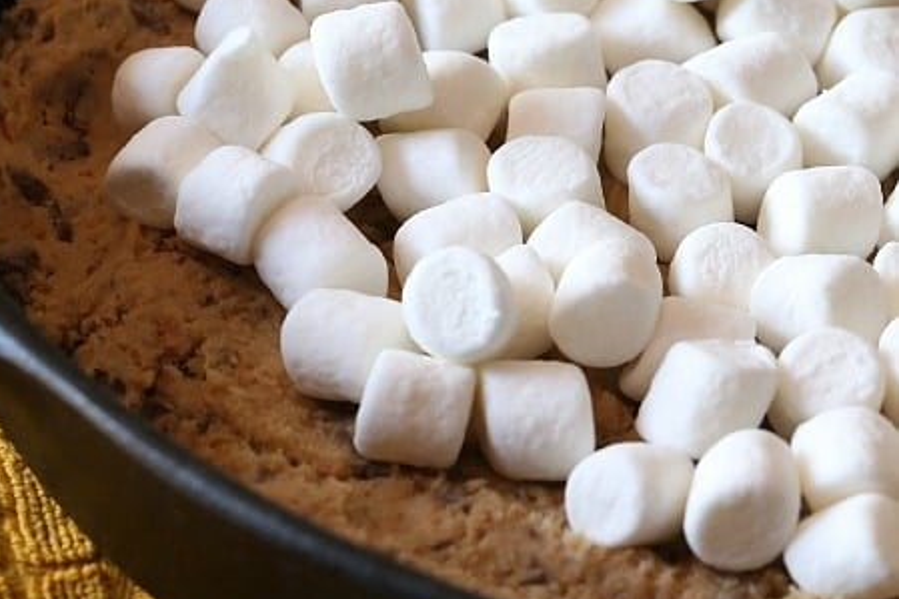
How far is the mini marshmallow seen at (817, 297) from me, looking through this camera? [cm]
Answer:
35.8
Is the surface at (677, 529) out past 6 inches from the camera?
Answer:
Yep.
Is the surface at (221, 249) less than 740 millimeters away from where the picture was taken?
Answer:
Yep.
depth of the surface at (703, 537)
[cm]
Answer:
34.0
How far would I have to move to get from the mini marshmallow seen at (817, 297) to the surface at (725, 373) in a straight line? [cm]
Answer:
1.7
